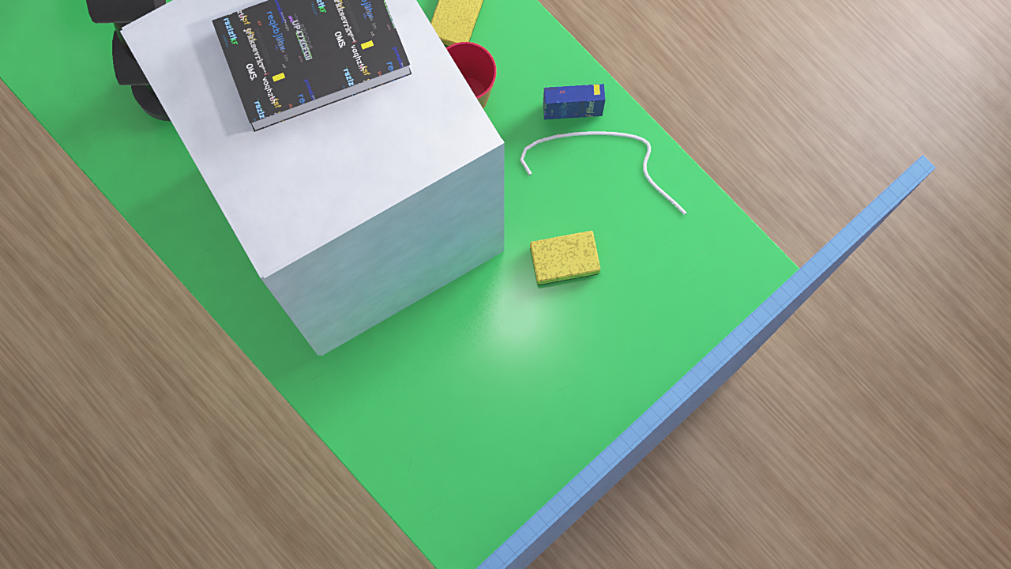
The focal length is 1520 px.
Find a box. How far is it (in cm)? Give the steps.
Pixel: (573, 101)
Opposite edges: (542, 103), (605, 99)
Apparent size = √((605 − 542)² + (103 − 99)²) = 63 px
Actual size ≈ 9.1 cm
Depth = focal length × actual size / apparent size = 1520 × 9.1 / 63 = 219.6 cm
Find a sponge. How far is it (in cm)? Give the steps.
Pixel: (565, 258)
Opposite edges: (533, 263), (596, 252)
Apparent size = √((596 − 533)² + (263 − 252)²) = 64 px
Actual size ≈ 9.4 cm
Depth = focal length × actual size / apparent size = 1520 × 9.4 / 64 = 223.2 cm
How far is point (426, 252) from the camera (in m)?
1.997
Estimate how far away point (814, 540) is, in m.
2.987
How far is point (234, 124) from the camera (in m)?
1.734
